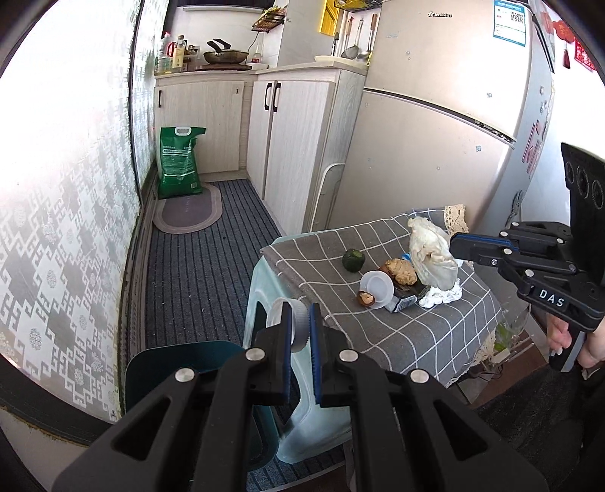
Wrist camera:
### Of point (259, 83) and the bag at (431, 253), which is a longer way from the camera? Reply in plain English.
From the camera's viewpoint, the farther of point (259, 83) and the bag at (431, 253) is point (259, 83).

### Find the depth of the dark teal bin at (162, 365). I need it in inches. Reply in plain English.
The dark teal bin at (162, 365) sits 12.5 in from the camera.

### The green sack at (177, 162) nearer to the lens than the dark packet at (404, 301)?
nope

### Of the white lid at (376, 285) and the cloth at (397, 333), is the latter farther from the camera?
nope

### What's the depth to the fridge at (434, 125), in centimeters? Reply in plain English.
In this image, the depth of the fridge at (434, 125) is roughly 33.2 cm.

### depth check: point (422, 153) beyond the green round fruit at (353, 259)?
yep

